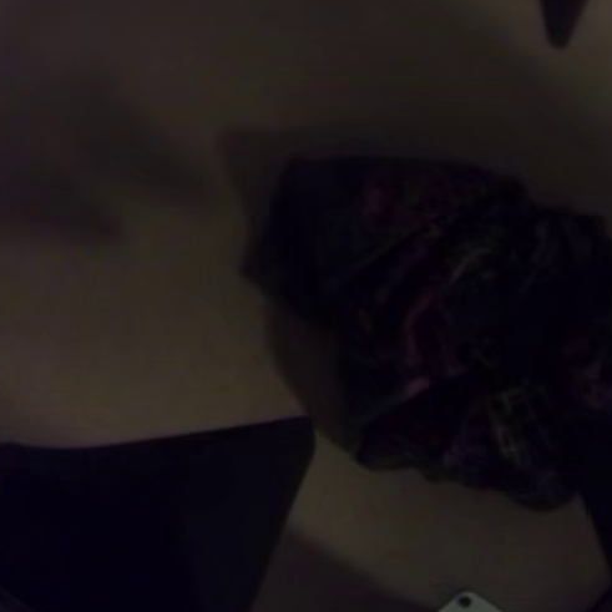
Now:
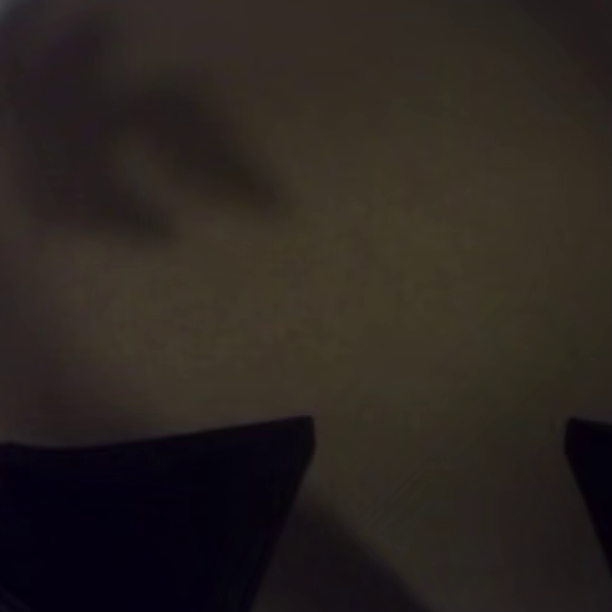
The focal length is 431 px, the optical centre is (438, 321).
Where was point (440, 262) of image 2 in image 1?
hidden
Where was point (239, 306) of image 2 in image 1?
[138, 348]
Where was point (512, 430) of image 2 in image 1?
hidden
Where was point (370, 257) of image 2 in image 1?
[244, 271]
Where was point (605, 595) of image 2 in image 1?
[554, 548]
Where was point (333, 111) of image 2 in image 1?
[185, 125]
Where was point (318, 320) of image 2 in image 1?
[210, 346]
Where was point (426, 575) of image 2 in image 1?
[370, 558]
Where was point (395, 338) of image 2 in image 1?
[285, 347]
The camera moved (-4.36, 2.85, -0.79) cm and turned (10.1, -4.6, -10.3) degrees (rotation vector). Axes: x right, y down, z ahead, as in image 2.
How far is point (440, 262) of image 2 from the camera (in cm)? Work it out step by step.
In image 1: hidden, so can't triangulate
Depth ≈ 22.7 cm
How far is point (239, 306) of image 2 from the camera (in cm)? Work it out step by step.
In image 1: (138, 348)
Lens distortion: too large to triangulate
Depth ≈ 20.3 cm
